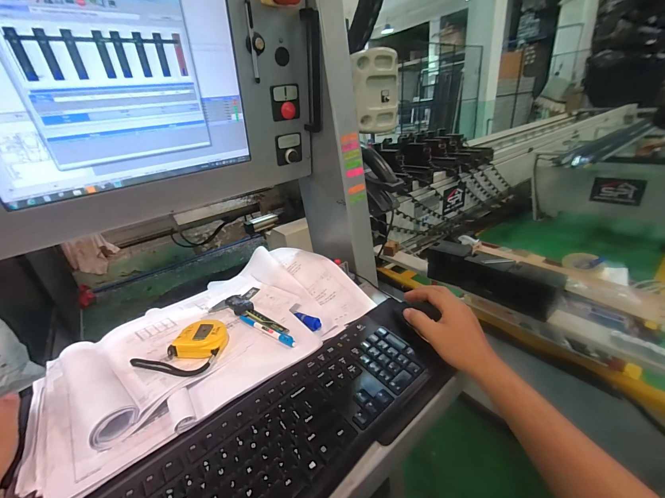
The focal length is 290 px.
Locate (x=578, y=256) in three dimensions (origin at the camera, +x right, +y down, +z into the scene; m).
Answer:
(1.032, 0.031, 1.227)

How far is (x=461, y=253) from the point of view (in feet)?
3.68

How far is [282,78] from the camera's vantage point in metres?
0.53

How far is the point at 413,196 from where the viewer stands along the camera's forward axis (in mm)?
2482

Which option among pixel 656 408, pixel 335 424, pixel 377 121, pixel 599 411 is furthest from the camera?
pixel 377 121

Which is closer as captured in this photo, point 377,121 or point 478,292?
point 478,292

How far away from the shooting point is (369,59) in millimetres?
1553

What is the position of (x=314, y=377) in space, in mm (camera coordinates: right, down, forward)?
(-25, 178, 405)

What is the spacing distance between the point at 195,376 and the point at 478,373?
15.00 inches

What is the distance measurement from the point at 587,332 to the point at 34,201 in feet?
4.32

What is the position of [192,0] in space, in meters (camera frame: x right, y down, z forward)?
(-0.194, -0.346, 0.407)

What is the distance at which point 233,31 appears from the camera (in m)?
0.45

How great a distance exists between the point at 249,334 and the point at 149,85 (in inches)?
15.74

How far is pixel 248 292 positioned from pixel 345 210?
0.879ft

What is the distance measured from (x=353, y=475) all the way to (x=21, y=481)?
371mm

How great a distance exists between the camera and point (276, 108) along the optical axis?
0.54 m

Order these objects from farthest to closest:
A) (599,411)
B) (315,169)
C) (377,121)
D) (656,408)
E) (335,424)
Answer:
(377,121) → (599,411) → (656,408) → (315,169) → (335,424)

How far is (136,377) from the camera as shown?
410mm

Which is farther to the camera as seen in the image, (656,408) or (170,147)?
(656,408)

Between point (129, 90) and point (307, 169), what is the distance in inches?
13.45

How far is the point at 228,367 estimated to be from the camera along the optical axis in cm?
42.9

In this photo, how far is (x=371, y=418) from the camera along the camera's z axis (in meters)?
0.35

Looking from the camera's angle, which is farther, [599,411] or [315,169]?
[599,411]
